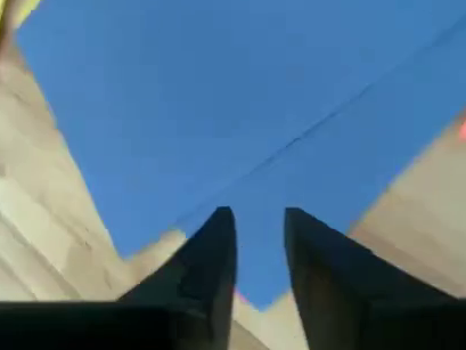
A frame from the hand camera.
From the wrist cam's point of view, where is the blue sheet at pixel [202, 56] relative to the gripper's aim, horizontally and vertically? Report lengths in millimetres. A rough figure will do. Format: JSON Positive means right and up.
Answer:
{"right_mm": -30, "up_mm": 34}
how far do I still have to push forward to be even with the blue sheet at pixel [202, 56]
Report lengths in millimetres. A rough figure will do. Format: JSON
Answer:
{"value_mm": 172}
